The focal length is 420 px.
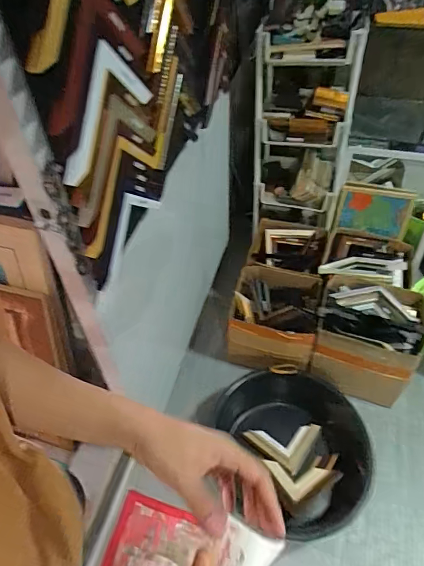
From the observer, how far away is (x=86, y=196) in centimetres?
60.5

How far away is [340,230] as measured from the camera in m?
1.64

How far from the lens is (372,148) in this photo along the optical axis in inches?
64.30

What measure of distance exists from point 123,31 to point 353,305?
3.669 ft

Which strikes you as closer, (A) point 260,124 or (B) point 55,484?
(B) point 55,484

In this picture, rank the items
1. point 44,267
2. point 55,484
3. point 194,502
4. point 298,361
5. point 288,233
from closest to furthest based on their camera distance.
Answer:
point 194,502, point 55,484, point 44,267, point 298,361, point 288,233

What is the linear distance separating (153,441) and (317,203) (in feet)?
4.50

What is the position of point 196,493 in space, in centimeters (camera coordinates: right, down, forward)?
(-1.4, 17.7, 37.3)

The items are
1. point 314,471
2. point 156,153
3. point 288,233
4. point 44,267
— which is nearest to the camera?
point 156,153

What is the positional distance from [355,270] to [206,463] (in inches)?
48.89

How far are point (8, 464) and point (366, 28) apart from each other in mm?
1314

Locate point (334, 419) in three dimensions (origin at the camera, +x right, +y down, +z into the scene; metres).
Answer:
(0.398, 0.439, 1.440)

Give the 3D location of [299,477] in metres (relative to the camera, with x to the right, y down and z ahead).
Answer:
(0.255, 0.570, 1.313)

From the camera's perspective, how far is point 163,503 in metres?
1.33

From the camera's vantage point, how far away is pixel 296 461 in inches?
53.94

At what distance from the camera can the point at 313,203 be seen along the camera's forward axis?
5.302 ft

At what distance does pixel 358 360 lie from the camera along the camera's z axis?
1368 millimetres

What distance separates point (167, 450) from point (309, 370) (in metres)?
1.21

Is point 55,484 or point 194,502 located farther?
point 55,484

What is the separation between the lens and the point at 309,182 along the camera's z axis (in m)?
1.56

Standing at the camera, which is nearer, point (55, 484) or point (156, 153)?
point (55, 484)

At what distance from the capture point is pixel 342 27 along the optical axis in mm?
1292

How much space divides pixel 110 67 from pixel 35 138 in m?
0.16
